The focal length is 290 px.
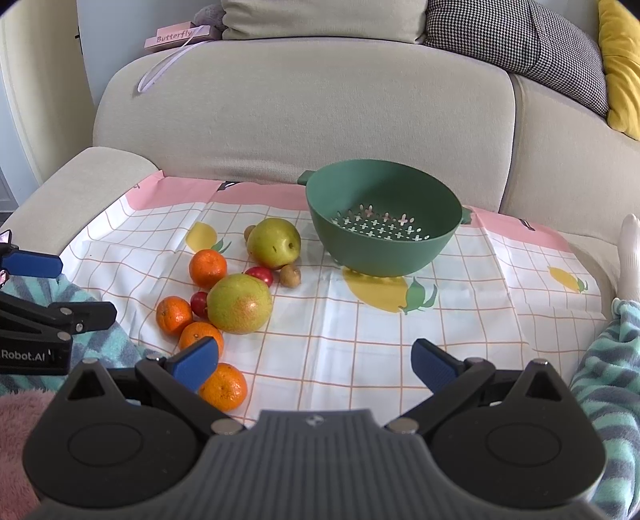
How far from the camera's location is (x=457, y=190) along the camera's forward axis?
1.684ft

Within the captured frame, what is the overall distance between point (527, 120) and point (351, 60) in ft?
1.198

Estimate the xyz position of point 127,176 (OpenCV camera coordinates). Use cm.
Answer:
(-39.6, -19.3, 51.7)

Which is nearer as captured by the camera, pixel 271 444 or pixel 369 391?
pixel 271 444

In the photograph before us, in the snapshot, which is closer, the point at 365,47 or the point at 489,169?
the point at 365,47

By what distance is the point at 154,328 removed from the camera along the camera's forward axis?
0.301 meters

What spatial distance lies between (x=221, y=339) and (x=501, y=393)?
0.267m

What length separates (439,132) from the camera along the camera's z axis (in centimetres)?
46.9

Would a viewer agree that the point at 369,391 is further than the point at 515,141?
No

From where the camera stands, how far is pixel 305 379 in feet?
0.913

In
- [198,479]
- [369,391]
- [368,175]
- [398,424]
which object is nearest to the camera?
[198,479]

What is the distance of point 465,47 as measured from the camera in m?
0.416

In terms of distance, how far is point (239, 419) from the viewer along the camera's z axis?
25.0cm

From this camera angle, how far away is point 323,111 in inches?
19.08

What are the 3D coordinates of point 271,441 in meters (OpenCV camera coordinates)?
(-0.008, 0.031, 0.047)

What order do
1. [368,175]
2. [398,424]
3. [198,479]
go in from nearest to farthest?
[198,479], [398,424], [368,175]

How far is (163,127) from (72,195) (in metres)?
0.243

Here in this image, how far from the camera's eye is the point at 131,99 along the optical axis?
19.93 inches

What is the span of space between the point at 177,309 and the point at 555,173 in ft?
2.312

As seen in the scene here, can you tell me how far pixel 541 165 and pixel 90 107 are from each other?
1949mm

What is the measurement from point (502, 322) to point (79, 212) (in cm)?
67.9

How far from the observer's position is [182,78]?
485mm

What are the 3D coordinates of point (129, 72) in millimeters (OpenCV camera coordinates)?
(-451, -473, 499)
